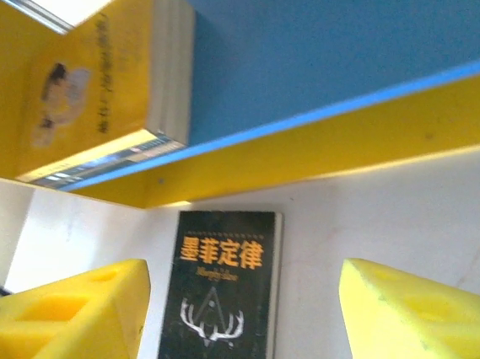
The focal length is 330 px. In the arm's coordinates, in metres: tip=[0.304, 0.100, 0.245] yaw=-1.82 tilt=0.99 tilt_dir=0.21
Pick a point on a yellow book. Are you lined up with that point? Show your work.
Yellow book: pixel (107, 108)
Where the gripper would land if lowered straight down: (402, 283)
Offset right in the image ≈ -0.170 m
Offset up in the image ≈ 0.133 m
Image right, in the arm's axes = (cos(yaw), sin(yaw)) = (cos(-1.82), sin(-1.82)) = (-0.247, -0.969)
Image up, in the arm's axes = (-sin(yaw), cos(yaw)) = (0.969, -0.247)
Move = offset right * image right + offset up * image up = -0.170 * (-0.247, -0.969) + 0.133 * (0.969, -0.247) = (0.171, 0.132) m
New position = tip + move = (0.304, 0.100) + (0.171, 0.132) = (0.475, 0.232) m
Length of the move = sqrt(0.171^2 + 0.132^2) = 0.216 m
Lined up (within 0.02 m)? 0.216 >= 0.02, so no
